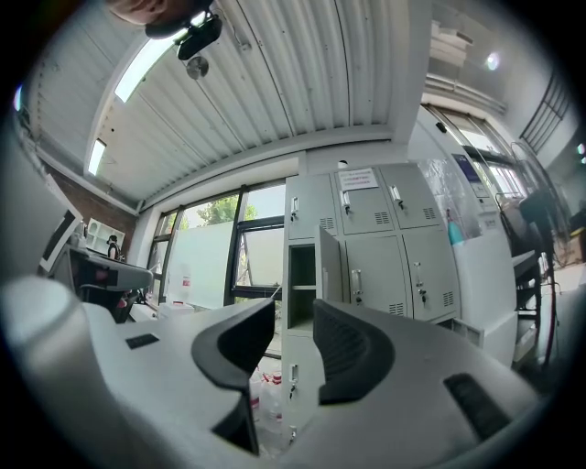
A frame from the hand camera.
Between the spot at 228,179 and the spot at 207,136, the greater distance from the camera belongs to the spot at 228,179.
The spot at 328,244 has a depth from the camera of 0.5 m.
The estimated depth of the spot at 332,147 from the camera is 1.5 m.
